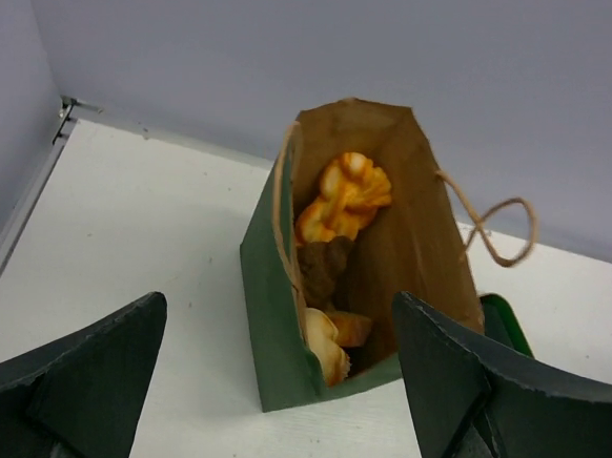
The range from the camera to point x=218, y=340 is 48 cm.
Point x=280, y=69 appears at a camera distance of 49 cm.
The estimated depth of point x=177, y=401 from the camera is 44 cm.
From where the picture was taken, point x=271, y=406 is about 41 cm away.
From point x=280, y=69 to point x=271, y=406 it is 38 cm.
